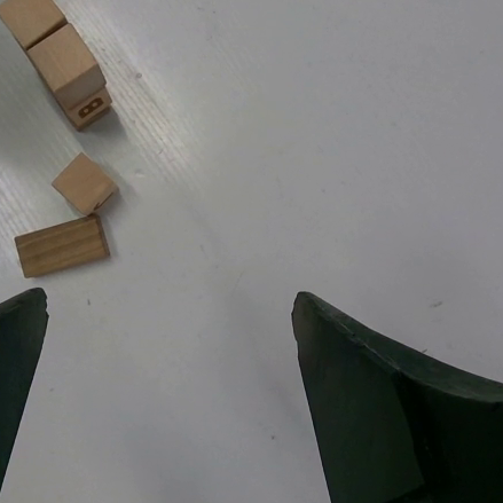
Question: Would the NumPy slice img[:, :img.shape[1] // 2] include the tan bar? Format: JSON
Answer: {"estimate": "yes"}

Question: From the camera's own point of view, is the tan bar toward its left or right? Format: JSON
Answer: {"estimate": "left"}

